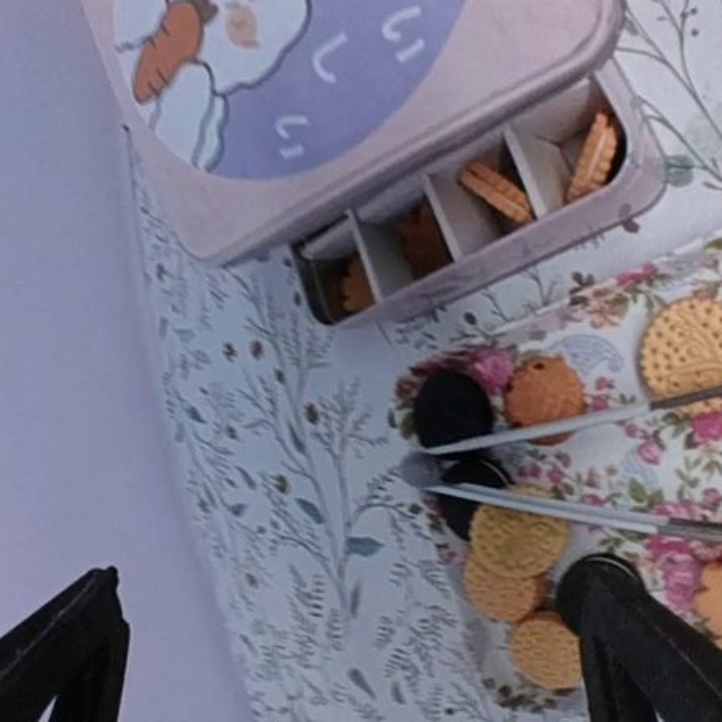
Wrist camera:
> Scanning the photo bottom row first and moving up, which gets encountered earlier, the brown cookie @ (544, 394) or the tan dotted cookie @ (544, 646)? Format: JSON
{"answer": "the tan dotted cookie"}
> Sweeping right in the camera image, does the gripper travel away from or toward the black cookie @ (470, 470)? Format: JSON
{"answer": "toward"}
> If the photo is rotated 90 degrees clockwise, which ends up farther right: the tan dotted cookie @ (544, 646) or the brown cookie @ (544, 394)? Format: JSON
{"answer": "the brown cookie"}
